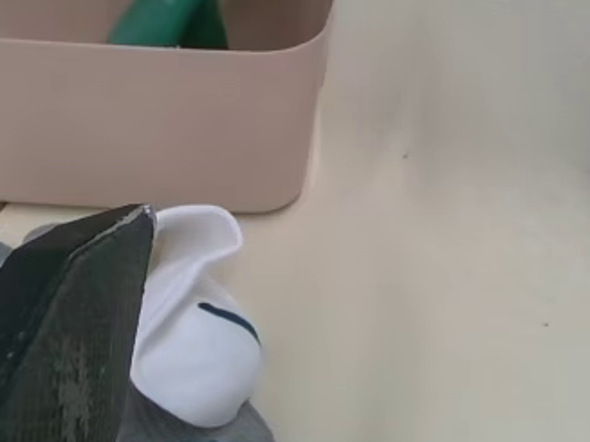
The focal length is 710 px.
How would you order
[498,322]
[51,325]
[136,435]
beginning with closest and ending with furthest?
1. [51,325]
2. [136,435]
3. [498,322]

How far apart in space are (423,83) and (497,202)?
11.8 cm

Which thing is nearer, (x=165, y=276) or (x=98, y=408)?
(x=98, y=408)

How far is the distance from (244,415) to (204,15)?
0.671 feet

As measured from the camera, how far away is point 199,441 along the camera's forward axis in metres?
0.245

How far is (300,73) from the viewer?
29.7 cm

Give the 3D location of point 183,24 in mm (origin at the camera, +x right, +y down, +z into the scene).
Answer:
(-55, -96, 346)

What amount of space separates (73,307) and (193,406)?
0.177m

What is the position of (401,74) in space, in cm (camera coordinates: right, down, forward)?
(6.8, -9.4, 45.2)

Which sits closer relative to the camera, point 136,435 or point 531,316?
point 136,435

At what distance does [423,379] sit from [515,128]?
0.615 ft

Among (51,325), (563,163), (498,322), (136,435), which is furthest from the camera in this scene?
(563,163)

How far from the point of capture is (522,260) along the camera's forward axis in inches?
12.91

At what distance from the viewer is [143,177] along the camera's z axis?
331 mm

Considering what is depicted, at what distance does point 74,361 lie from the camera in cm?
7.2

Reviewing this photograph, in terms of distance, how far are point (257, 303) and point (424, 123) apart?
164 millimetres

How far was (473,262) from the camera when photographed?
1.075 feet

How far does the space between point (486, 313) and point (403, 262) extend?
4.5 cm

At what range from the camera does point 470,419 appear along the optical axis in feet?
0.880

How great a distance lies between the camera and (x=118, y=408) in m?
0.089

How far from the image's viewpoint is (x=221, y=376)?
0.253 meters

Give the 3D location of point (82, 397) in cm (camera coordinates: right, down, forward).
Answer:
(-2.1, 1.7, 7.4)
